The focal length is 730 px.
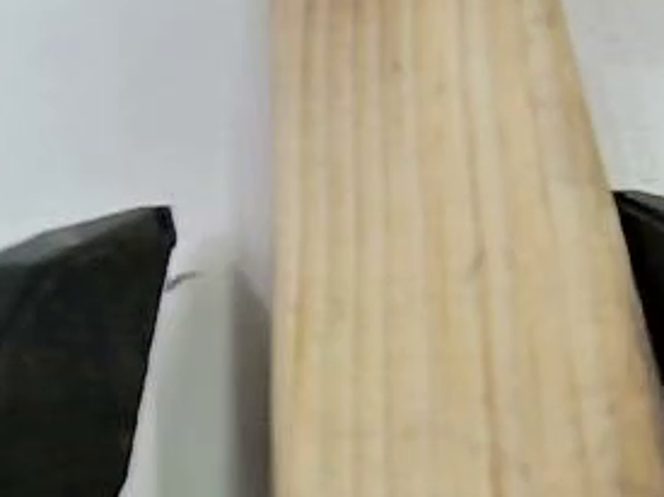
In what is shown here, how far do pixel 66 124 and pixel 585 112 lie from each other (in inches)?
3.40

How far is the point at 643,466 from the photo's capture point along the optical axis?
0.069m

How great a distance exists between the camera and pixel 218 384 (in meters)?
0.105

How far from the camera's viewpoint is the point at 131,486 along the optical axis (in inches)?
3.90

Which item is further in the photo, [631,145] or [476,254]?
[631,145]

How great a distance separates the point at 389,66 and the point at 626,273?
36 mm

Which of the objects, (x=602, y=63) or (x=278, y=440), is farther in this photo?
(x=602, y=63)

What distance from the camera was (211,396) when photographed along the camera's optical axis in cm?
10.4

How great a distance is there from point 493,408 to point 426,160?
0.093 ft

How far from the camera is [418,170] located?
0.273ft

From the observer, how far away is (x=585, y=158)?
3.22 inches

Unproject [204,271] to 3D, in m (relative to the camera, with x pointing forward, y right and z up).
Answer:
(0.112, -0.020, -0.003)

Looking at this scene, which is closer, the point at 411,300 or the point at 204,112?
the point at 411,300

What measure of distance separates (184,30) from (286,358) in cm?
7.8

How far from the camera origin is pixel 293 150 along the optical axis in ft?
0.283

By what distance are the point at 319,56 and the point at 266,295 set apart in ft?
0.123

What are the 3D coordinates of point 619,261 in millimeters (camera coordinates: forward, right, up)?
(77, 30, -1)

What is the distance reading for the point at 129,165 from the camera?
4.78 inches

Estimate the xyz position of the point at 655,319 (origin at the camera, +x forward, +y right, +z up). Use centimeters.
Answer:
(8.1, 3.6, -0.8)

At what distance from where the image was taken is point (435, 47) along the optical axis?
0.088m
